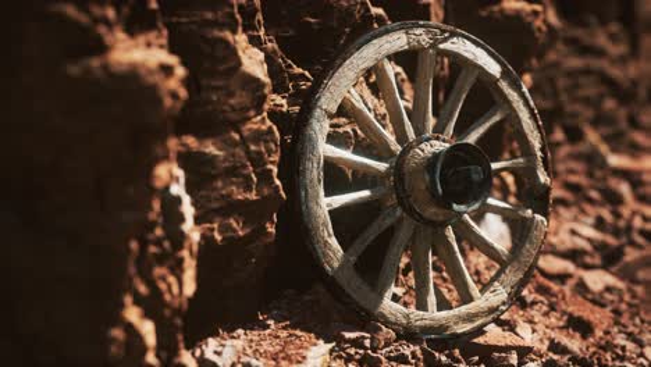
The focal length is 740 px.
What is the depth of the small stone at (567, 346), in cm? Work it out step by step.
Endpoints: (548, 347), (582, 351)
True span ≈ 19.7 cm
Apparent span = √((582 − 548)² + (351 − 347)²) = 34 px
Depth = focal length × true span / apparent span = 740 × 19.7 / 34 = 428.8 cm
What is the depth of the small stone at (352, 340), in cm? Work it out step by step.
Endpoints: (337, 335), (371, 342)
True span ≈ 16.6 cm
Apparent span = √((371 − 337)² + (342 − 335)²) = 35 px
Depth = focal length × true span / apparent span = 740 × 16.6 / 35 = 351.0 cm
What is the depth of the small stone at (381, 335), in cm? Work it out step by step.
Endpoints: (369, 335), (396, 335)
True span ≈ 13.0 cm
Apparent span = 396 − 369 = 27 px
Depth = focal length × true span / apparent span = 740 × 13.0 / 27 = 356.3 cm
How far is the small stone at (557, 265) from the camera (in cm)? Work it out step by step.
Endpoints: (538, 260), (575, 272)
True span ≈ 28.6 cm
Apparent span = √((575 − 538)² + (272 − 260)²) = 39 px
Depth = focal length × true span / apparent span = 740 × 28.6 / 39 = 542.7 cm
